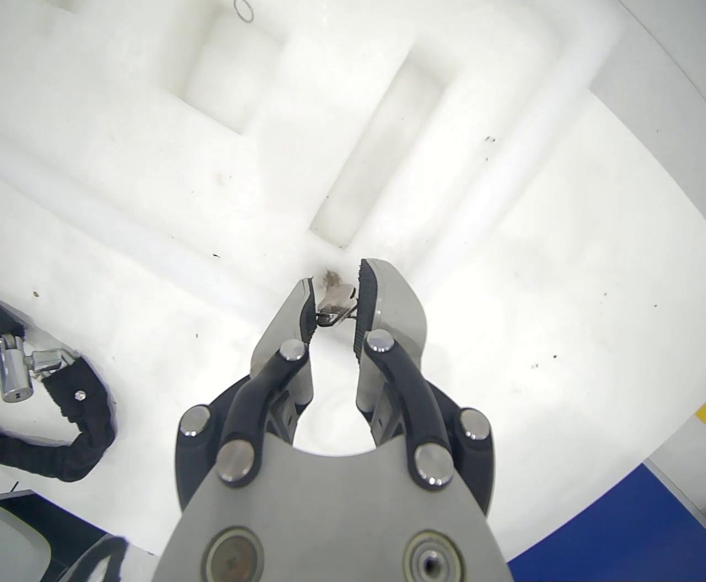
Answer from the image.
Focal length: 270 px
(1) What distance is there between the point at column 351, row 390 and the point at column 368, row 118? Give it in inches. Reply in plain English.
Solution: ~7.3 in
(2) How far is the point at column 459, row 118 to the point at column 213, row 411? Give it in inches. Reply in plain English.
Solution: Looks like 6.9 in.
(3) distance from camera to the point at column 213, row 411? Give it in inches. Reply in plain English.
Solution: Its depth is about 2.9 in.
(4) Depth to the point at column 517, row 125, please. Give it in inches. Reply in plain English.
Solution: Close to 5.4 in.
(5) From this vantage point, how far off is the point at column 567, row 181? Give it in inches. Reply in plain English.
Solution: 5.9 in or so.
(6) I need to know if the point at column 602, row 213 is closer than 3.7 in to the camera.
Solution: No
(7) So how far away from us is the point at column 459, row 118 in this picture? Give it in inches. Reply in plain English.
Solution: I'd estimate 5.5 in.
